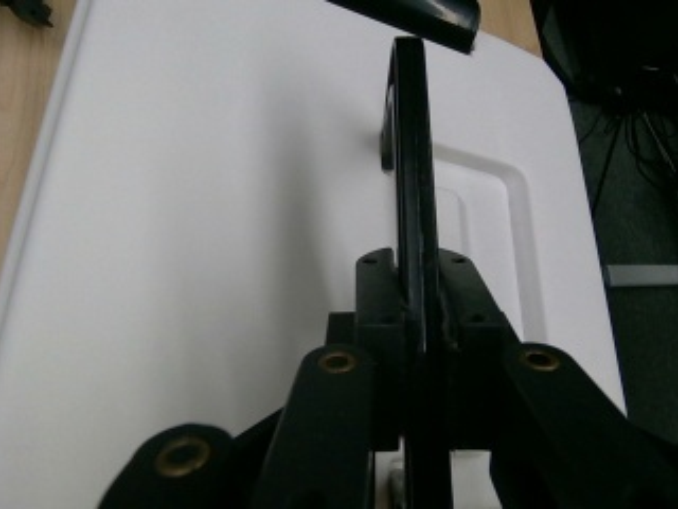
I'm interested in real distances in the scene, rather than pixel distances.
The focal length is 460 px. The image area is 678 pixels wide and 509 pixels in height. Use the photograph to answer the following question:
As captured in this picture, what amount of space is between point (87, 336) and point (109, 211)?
0.047m

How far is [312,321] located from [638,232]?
159.5 centimetres

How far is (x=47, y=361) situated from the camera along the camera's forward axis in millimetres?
155

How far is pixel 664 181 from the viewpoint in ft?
5.038

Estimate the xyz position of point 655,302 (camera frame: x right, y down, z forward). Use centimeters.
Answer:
(101.5, 15.3, 139.8)

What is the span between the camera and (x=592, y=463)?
0.050 m

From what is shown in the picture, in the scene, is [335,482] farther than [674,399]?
No

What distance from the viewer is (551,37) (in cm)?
149.6

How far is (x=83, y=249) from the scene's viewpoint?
174 mm

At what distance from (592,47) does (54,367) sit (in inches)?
67.81

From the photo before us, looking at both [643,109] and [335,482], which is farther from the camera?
[643,109]

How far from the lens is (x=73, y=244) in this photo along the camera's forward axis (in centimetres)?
17.3

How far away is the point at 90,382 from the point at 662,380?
5.357ft

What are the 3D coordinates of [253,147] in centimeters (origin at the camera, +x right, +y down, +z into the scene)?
(-3.8, -4.8, 20.9)

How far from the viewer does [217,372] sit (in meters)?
0.176

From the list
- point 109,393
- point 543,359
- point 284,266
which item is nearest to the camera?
point 543,359

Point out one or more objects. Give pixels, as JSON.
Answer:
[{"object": "shallow recessed panel", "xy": [486, 244]}]

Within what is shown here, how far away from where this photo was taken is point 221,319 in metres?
0.183
